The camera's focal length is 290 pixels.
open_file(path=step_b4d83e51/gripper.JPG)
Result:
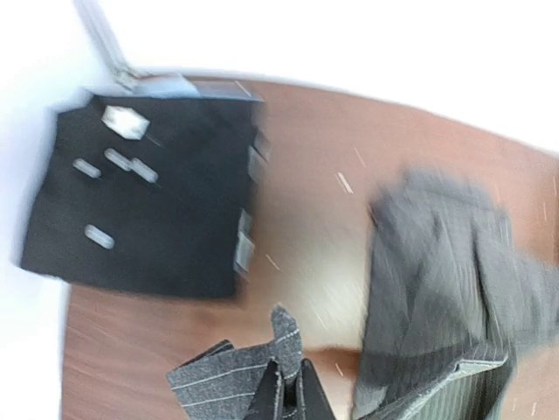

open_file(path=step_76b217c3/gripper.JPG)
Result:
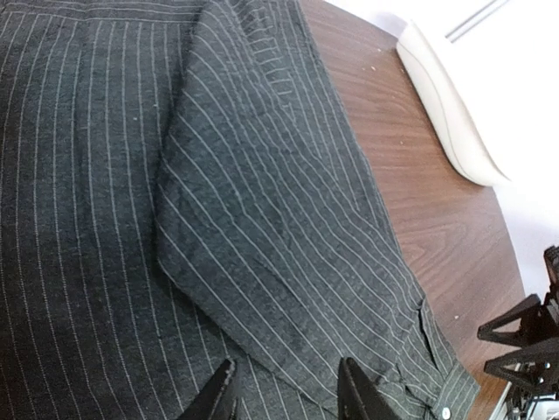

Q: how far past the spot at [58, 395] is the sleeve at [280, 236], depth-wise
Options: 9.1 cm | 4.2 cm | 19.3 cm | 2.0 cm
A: 9.1 cm
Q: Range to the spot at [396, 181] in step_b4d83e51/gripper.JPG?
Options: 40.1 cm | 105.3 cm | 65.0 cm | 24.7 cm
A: 40.1 cm
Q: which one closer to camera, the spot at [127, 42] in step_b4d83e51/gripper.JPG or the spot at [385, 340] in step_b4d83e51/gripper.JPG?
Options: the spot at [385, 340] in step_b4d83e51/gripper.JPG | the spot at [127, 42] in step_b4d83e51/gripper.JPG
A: the spot at [385, 340] in step_b4d83e51/gripper.JPG
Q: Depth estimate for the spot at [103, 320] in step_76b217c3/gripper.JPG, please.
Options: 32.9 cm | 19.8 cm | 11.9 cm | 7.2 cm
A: 11.9 cm
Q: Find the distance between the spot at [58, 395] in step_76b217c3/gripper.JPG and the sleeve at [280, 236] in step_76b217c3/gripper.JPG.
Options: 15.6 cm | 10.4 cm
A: 15.6 cm
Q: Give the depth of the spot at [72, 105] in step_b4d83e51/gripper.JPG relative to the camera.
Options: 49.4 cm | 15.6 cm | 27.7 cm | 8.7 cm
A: 27.7 cm
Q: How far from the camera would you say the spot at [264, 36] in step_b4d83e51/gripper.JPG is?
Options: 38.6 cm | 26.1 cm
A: 38.6 cm
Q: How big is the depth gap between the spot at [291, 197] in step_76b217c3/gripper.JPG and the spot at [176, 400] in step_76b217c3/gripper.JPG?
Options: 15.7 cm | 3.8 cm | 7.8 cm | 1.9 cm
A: 7.8 cm
